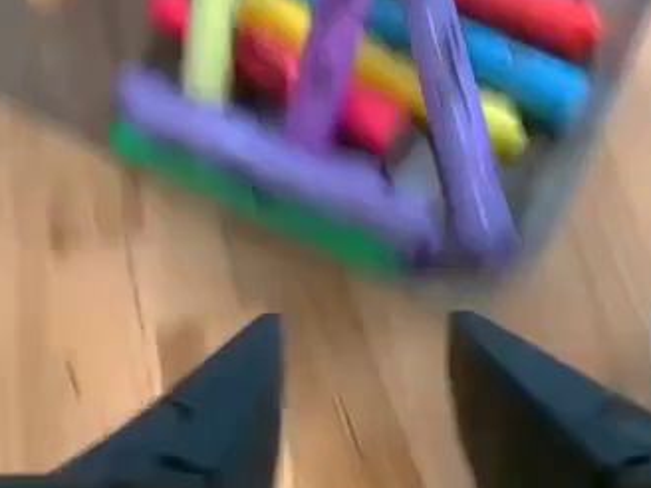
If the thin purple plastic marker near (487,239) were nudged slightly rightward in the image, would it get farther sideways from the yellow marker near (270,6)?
Yes.
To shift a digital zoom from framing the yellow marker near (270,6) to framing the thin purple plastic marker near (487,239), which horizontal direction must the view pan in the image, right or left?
Right.
